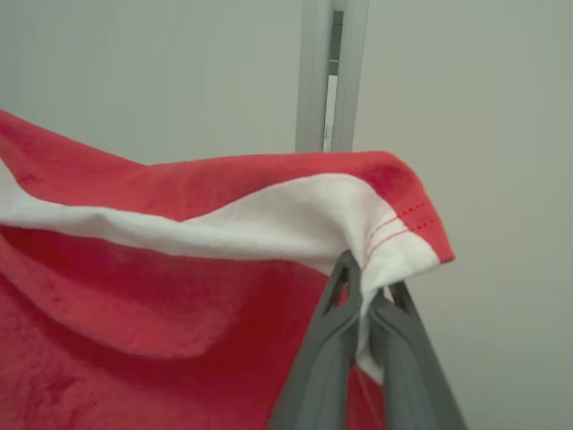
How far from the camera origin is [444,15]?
40.2 cm

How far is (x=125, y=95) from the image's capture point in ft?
2.04

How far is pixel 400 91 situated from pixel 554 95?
17.6cm

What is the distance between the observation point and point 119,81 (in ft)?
2.04

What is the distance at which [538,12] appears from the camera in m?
0.36

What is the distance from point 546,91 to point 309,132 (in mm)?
293

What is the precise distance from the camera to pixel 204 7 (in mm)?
528

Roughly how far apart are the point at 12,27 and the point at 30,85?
96mm

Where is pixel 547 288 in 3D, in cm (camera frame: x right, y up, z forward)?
(33.2, -9.4, 41.5)

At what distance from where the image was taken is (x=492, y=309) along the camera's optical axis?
0.45 meters

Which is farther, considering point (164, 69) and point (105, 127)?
point (105, 127)

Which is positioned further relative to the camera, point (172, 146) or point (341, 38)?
point (172, 146)

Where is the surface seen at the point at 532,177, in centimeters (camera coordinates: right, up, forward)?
(29.3, 4.6, 39.7)

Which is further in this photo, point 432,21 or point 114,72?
point 114,72

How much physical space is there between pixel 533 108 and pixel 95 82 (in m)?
0.64

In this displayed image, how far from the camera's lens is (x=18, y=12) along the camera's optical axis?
2.215 ft

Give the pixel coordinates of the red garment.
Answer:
(102,320)

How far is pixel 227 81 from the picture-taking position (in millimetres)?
541
